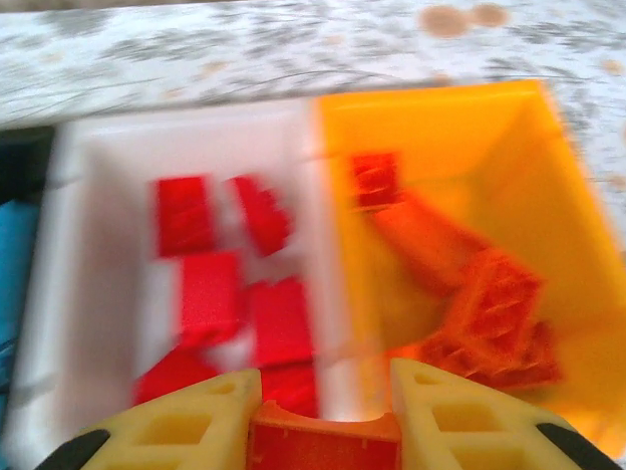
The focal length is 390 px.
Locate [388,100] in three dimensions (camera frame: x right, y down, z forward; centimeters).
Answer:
(3.8, -6.6, 19.3)

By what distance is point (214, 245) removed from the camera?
8.75 inches

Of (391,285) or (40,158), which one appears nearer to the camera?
(40,158)

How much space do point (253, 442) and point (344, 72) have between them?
28.7cm

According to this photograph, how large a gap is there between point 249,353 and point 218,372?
2.0cm

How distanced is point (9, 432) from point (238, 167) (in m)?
0.147

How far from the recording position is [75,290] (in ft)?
0.539

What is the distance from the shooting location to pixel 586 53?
0.312 meters

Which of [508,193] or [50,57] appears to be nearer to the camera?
[508,193]

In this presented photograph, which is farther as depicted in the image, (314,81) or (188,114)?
(314,81)

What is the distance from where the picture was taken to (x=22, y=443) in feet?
0.445

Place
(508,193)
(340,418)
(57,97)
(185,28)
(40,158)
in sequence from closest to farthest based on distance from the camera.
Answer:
(340,418) < (40,158) < (508,193) < (57,97) < (185,28)

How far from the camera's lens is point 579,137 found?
0.280m

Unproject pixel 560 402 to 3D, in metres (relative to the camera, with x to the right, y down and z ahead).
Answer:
(0.114, 0.077, 0.179)

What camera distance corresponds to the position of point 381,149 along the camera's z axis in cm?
22.1

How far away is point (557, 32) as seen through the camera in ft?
1.056

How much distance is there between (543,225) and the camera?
0.190 metres

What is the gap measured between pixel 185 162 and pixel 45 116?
0.161m

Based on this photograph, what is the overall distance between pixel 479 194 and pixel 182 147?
7.08 inches

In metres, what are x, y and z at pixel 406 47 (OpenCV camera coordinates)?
(0.076, -0.152, 0.315)

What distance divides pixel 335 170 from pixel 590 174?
0.204 meters

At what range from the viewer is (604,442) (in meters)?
0.163

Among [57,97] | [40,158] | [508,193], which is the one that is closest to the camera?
[40,158]
